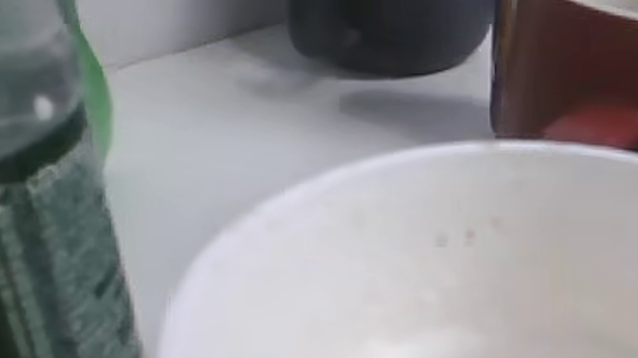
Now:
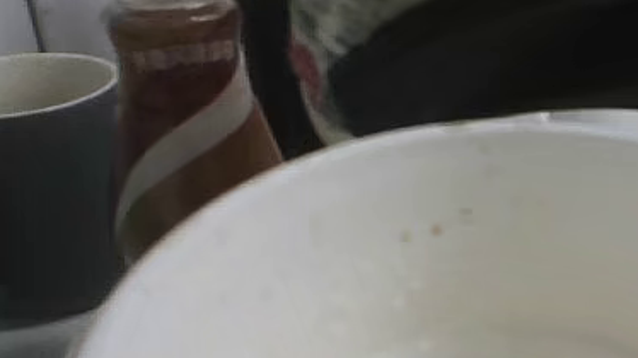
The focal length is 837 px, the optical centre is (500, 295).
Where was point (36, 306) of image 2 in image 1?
[381, 58]
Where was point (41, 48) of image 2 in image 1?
out of view
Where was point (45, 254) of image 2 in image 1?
[400, 4]
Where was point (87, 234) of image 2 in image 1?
out of view
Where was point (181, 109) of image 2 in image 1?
out of view
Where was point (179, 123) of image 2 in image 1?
out of view
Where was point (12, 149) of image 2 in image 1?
out of view
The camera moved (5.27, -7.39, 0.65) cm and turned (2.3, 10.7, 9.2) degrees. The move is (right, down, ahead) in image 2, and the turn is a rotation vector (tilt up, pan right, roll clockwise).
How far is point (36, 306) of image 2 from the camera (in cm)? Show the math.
In image 1: (381, 58)
Lens distortion: small
Without the rotation = (381, 58) rotated by (-2.3, -10.7, -9.2) degrees = (182, 119)
Disparity in y = 119 - 306 = -187 px
Pixels from centre = 119 - 295 = -176 px
Depth = (focal length · move down - pixels from centre · move ahead) / disparity = (837 · (-7.39) - (-176) · 0.65) / (-187) = (-6185.43 - (-114.4)) / (-187) = -6071.03 / (-187) = 32.5 cm
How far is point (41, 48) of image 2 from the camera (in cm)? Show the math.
In image 1: out of view, so can't triangulate
Estimated depth ≈ 41.8 cm
